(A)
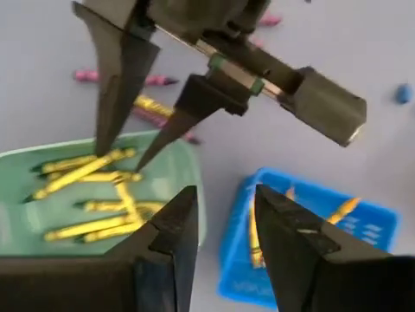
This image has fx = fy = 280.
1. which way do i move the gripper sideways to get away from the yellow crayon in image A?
right
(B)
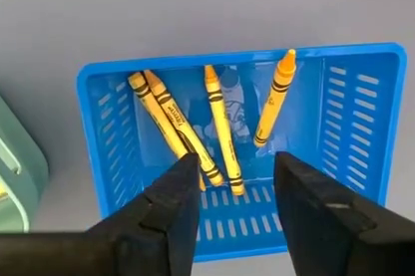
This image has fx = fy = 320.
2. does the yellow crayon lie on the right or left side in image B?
right
